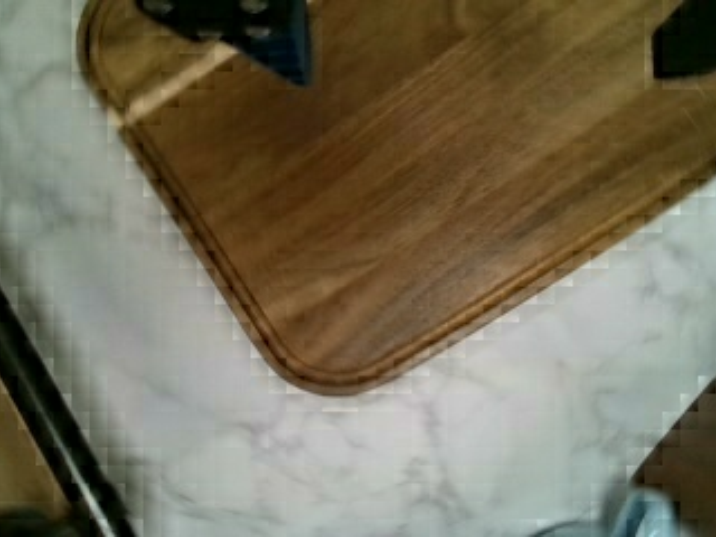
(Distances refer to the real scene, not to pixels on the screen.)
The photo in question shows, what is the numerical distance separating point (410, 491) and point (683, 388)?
0.18 m

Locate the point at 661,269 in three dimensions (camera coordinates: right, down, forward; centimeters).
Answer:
(18.3, 0.1, 42.4)

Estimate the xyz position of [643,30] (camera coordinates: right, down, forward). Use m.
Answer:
(0.170, -0.142, 0.416)

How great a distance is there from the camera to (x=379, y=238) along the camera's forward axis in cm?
41.7

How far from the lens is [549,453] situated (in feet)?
1.39

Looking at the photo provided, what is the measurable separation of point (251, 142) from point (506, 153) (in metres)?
0.15

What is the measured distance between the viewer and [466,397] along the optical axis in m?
0.42

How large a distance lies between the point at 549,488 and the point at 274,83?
29.8 cm

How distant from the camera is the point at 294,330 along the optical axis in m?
0.42

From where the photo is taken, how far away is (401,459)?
424 millimetres

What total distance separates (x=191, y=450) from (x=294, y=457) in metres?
0.07

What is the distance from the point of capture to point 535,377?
1.391 feet

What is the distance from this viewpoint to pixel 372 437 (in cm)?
42.5

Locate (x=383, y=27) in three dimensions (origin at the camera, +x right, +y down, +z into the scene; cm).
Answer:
(1.6, -14.8, 42.3)

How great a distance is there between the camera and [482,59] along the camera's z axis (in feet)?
1.38

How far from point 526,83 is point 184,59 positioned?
0.21 meters

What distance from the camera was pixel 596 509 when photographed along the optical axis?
0.42 meters

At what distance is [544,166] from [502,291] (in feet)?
0.26
